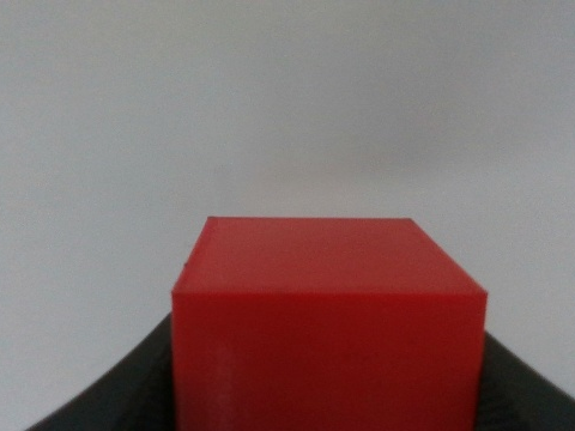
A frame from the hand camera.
<question>I need to know which of the spot at 48,133 and the red cube at pixel 328,316 is farther from the camera.</question>
<answer>spot at 48,133</answer>
<question>Depth of the spot at 337,377 from the viewer (centimeters)?</question>
<answer>8.2</answer>
<question>Pick the nearer of the spot at 150,61 and the spot at 217,260.</question>
<answer>spot at 217,260</answer>
<question>From where this photo was taken, how far away is the spot at 355,214 (centimeters)?</question>
<answer>17.2</answer>
<question>How far away from the viewer does the spot at 540,193 sit (centimeters)?</question>
<answer>17.1</answer>
<question>Depth of the spot at 29,83 from the viewer (centimeters)?</question>
<answer>15.9</answer>
